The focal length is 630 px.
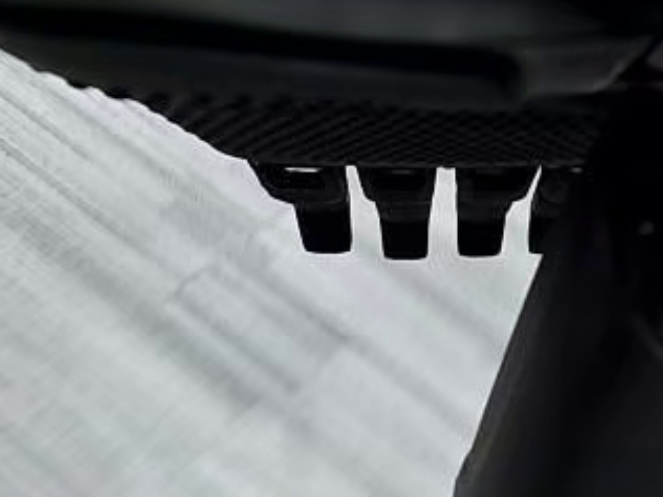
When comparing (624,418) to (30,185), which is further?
(30,185)

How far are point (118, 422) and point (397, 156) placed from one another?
2.040 ft

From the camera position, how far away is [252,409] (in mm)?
662

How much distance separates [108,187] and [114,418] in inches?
11.27

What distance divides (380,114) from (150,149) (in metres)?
0.822

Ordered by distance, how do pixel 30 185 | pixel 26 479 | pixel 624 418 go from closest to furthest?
pixel 624 418 → pixel 26 479 → pixel 30 185

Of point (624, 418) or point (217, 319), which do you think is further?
point (217, 319)

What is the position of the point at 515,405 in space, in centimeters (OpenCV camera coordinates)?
(1.8, 1.6, 6.0)

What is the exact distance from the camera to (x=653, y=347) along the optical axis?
0.045m

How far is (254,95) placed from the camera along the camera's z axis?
0.219ft

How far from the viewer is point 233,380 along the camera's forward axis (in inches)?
26.72

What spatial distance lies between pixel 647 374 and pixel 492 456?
0.023 metres

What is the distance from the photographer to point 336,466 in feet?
2.078

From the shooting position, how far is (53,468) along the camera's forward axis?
0.609 m

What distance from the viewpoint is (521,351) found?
63mm

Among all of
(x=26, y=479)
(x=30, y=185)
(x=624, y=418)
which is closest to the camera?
(x=624, y=418)

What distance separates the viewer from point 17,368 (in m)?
0.664

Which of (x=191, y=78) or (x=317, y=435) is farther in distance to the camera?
(x=317, y=435)

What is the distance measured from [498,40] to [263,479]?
2.045ft

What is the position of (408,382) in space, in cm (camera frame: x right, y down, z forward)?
(8.8, 15.2, 70.6)

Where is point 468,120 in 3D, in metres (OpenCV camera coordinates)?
(0.014, -0.013, 0.066)

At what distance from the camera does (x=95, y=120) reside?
2.848 ft

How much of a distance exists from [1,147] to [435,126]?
33.15 inches
